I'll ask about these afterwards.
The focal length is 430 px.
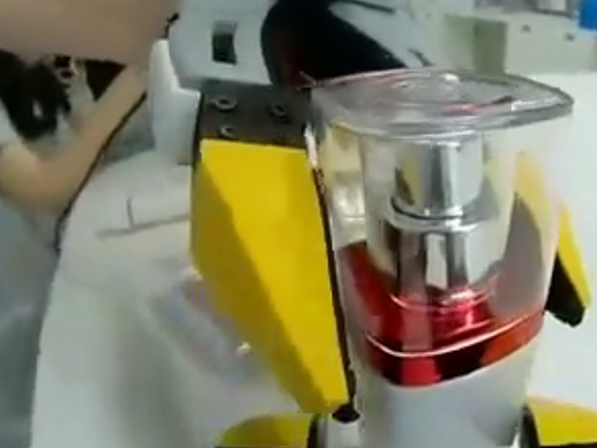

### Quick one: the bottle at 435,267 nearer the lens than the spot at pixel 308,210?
yep

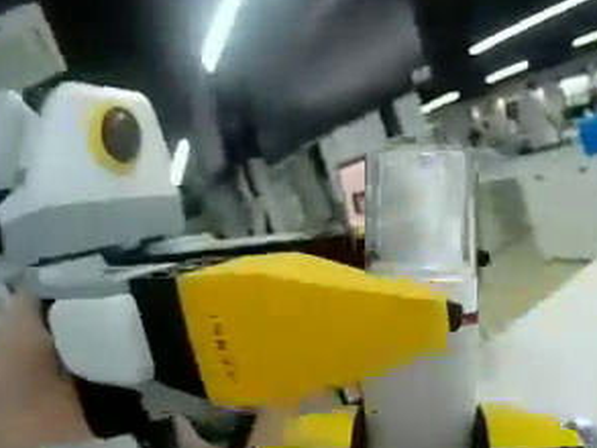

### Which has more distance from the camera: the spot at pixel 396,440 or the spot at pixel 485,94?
the spot at pixel 485,94

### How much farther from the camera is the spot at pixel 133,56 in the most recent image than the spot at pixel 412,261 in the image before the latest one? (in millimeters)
2967 mm

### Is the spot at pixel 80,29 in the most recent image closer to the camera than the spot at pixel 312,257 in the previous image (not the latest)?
nope

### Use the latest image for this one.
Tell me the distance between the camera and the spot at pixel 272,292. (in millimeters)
around 79 mm

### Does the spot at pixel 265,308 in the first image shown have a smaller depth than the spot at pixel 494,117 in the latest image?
yep

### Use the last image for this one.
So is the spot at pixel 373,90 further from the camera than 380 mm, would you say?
yep

